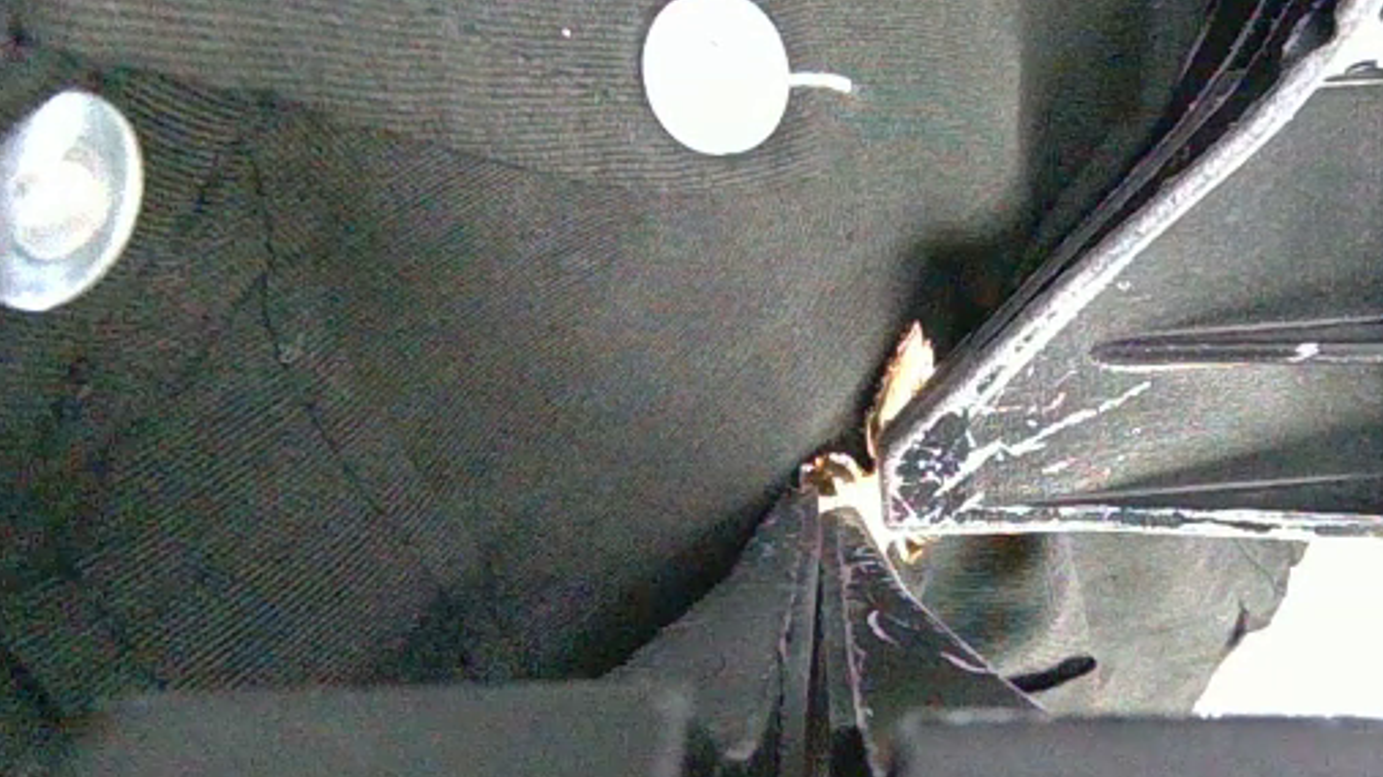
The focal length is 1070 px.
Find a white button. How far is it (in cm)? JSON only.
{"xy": [55, 200], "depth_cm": 5.4}
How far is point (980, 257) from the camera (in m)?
0.15
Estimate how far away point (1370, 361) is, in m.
0.13
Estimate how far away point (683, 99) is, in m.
0.08
